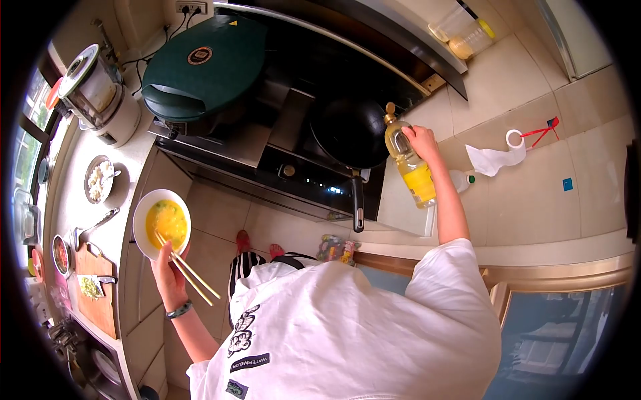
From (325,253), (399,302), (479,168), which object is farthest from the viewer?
(325,253)

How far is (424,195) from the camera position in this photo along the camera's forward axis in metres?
0.51

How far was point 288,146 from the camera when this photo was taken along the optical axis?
72.7 cm

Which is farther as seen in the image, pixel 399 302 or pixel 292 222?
pixel 292 222

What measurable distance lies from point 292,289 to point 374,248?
90.3cm

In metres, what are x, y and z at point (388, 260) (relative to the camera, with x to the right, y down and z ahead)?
(0.450, 0.502, 1.413)

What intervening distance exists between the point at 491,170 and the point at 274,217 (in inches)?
50.77

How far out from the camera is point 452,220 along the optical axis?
396 mm

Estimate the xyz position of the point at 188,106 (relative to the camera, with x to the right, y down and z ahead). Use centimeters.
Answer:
(-30.1, -18.8, 34.4)

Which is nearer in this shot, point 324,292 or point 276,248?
point 324,292

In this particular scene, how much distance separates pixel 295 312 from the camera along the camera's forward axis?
278 mm

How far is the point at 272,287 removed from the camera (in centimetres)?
37.7

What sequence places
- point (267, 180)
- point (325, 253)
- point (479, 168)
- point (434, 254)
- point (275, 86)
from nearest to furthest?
point (434, 254), point (479, 168), point (275, 86), point (267, 180), point (325, 253)

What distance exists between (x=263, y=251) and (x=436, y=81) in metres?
1.41

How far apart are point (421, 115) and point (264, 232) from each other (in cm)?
121.7

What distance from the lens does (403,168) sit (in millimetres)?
544

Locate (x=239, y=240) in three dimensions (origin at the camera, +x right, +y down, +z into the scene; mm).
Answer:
(-583, 320, 1263)

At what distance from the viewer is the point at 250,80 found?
39.7 centimetres

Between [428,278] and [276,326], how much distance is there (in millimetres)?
287

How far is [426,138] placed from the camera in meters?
0.45

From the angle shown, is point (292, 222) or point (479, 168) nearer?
point (479, 168)

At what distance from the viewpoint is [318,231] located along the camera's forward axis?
1.49m

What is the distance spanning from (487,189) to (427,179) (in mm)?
390
